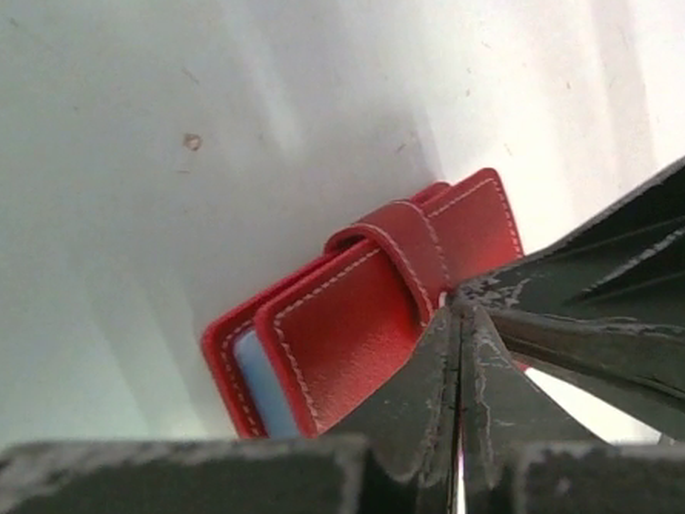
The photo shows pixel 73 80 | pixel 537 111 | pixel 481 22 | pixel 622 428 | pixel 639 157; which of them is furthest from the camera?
pixel 639 157

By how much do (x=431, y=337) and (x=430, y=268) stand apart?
0.160ft

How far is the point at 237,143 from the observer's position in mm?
160

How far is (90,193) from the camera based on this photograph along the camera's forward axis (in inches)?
5.29

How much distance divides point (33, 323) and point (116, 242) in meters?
0.02

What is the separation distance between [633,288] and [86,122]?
0.12 meters

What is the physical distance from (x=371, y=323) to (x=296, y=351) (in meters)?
0.02

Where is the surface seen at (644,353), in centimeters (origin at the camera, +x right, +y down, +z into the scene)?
(5.9, 1.9, 12.3)

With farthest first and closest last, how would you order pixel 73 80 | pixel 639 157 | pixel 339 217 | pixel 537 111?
1. pixel 639 157
2. pixel 537 111
3. pixel 339 217
4. pixel 73 80

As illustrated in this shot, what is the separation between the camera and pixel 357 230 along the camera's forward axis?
0.16 meters

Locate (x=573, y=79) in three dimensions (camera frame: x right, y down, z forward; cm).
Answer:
(11.3, -8.8, 30.9)

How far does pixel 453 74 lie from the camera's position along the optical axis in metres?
0.23

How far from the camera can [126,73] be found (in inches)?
5.55

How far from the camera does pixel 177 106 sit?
14.9 centimetres

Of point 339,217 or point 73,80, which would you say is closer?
point 73,80

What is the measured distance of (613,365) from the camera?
132 millimetres

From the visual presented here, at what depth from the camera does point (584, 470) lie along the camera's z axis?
0.03 meters

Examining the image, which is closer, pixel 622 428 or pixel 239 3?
pixel 239 3

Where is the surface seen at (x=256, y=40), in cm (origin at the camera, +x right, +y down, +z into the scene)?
(-2.0, -5.2, 16.5)

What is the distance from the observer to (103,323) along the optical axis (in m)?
0.14

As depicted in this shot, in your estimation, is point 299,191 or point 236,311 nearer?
point 236,311

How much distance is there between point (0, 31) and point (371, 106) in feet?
0.32

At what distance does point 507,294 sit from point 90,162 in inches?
3.77
